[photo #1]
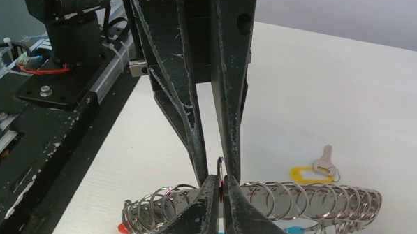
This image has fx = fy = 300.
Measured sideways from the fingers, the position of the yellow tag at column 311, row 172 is 99 mm right.
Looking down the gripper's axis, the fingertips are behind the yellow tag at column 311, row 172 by 106 mm.
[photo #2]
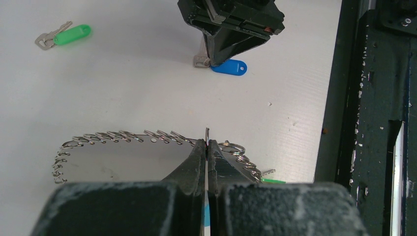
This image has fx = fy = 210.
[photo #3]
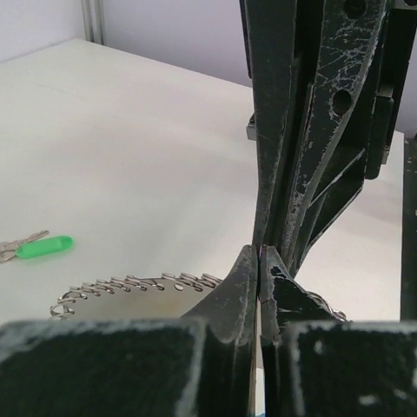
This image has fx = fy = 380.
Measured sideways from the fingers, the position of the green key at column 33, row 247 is 216 mm left.
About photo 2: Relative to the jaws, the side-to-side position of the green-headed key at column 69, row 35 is 183 mm left.
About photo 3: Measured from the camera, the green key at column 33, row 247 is 350 mm away.
